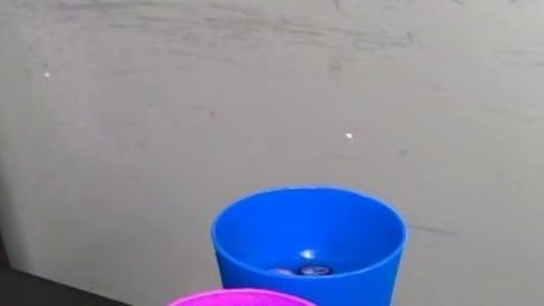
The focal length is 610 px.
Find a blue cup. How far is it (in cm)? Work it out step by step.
Position in the image: (325, 245)
Edge pixels: (232, 204), (390, 293)
Size in the image = √((390 - 232)² + (293 - 204)²) = 181 px
Actual size ≈ 6.4 cm
Distance = focal length × actual size / size in the image = 610 × 6.4 / 181 = 21.6 cm
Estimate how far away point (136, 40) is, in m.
0.686
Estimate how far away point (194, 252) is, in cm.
78.6
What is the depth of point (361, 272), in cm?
17.6
